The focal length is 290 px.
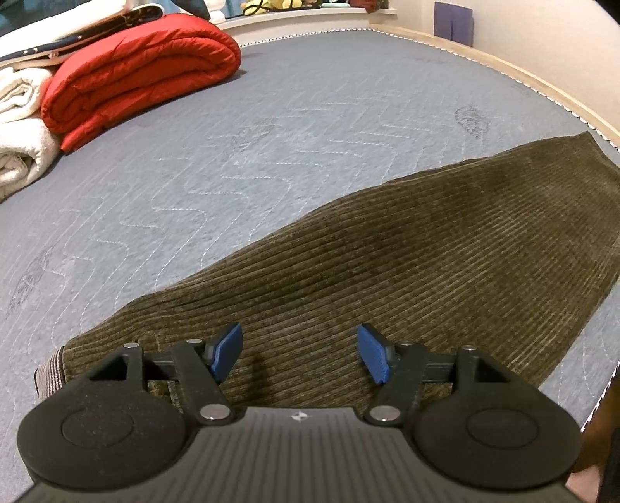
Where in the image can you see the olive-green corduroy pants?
(407,271)

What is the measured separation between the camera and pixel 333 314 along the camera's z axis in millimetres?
177

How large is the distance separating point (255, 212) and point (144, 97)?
0.604 metres

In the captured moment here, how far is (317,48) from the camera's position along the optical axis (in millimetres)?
841

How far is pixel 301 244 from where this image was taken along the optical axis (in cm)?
18.7

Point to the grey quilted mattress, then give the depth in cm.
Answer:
[233,155], 39.8 cm

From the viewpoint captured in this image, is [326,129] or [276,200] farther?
[326,129]

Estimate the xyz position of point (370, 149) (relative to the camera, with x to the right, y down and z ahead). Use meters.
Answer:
(0.093, -0.147, 0.367)

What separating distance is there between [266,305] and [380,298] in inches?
2.95

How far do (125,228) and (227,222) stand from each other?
0.495 feet

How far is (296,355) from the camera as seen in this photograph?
0.542 feet

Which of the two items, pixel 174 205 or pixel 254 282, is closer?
pixel 254 282

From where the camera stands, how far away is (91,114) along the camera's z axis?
1.817ft

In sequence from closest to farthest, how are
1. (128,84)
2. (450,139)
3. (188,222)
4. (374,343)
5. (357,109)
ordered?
(374,343), (188,222), (450,139), (357,109), (128,84)

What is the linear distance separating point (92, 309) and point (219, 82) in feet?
2.358

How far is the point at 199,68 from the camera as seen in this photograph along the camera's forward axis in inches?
24.15

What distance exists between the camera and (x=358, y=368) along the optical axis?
16.0 centimetres

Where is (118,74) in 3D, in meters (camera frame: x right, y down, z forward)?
(-0.461, -0.460, 0.503)

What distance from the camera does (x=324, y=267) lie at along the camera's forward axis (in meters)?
0.187
